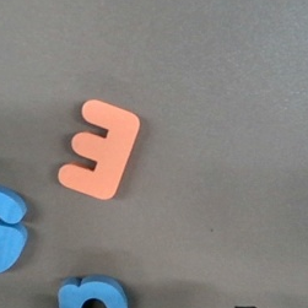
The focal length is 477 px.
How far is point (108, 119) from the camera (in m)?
0.16
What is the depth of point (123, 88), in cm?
16.7
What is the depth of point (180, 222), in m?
0.17
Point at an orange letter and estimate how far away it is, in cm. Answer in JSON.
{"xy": [101, 149], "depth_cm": 16.1}
